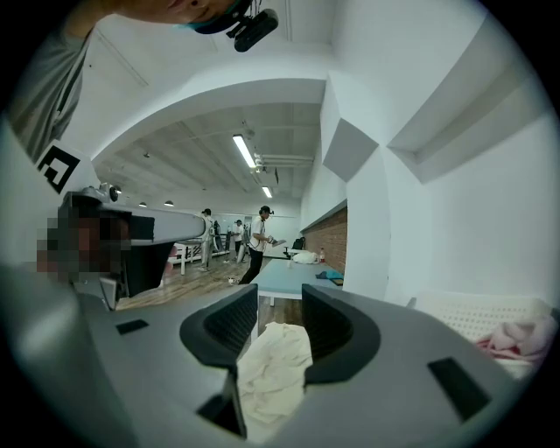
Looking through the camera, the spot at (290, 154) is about 2940 mm away.
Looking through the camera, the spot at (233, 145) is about 2880 mm away.
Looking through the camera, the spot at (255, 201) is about 4998 mm away.
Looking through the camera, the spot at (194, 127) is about 2100 mm away.
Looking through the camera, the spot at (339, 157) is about 656 mm away.
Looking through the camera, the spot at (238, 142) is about 2250 mm away.
